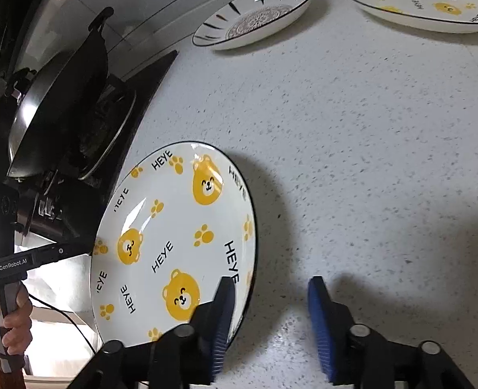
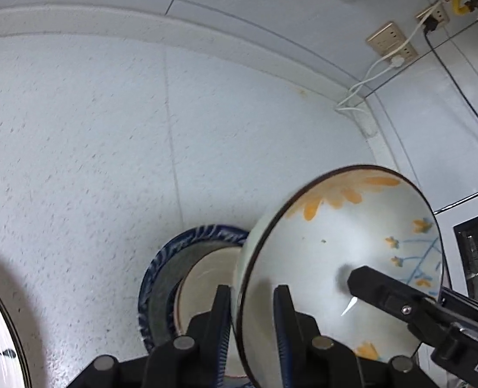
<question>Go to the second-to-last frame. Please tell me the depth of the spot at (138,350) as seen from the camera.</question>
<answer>Around 0.071 m</answer>
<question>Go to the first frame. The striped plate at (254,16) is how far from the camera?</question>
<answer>Around 0.321 m</answer>
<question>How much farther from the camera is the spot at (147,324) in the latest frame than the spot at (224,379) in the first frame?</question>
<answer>0.072 m</answer>
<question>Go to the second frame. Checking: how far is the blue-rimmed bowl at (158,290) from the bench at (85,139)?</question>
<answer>Around 0.217 m</answer>
